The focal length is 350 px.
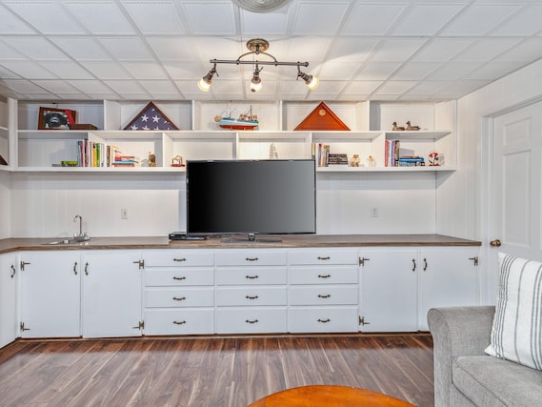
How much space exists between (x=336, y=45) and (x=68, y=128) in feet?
8.97

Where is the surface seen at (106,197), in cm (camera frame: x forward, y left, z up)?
(366, 176, 6)

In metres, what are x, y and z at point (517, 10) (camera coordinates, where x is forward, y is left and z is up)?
(1.97, -1.35, 1.06)

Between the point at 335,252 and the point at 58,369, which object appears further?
the point at 335,252

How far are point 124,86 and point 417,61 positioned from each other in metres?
2.45

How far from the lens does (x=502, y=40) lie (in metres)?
2.31

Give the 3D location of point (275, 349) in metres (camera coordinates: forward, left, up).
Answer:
(2.91, -0.04, -1.21)

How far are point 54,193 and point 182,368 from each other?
2.34m

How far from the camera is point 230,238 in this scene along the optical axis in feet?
11.3

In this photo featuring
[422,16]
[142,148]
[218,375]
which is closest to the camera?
[422,16]

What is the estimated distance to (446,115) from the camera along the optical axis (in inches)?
146

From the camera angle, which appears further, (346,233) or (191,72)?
(346,233)

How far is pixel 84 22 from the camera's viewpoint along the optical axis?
2.02m

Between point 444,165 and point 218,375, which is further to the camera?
point 444,165

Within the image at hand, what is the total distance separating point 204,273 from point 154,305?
53 centimetres

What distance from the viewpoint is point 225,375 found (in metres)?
2.48

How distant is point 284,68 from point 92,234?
8.55ft

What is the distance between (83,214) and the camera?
3638 millimetres

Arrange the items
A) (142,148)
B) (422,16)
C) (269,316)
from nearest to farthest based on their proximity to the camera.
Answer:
(422,16) < (269,316) < (142,148)

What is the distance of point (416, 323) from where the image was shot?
326 cm

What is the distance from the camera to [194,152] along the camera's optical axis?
3759 millimetres

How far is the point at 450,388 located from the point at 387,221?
2276 millimetres

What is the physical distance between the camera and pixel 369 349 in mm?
2949
